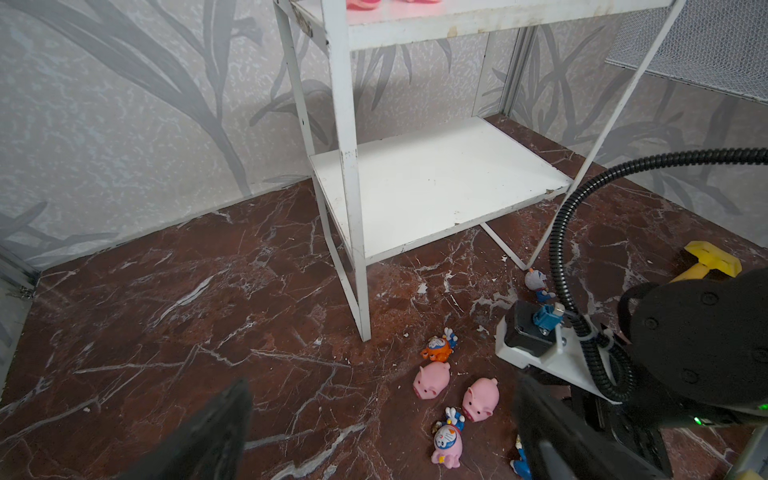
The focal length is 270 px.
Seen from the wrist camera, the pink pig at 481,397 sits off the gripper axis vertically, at 20 cm down.
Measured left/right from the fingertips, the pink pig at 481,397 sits 12 cm to the right.
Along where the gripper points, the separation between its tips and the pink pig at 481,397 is 14 cm.
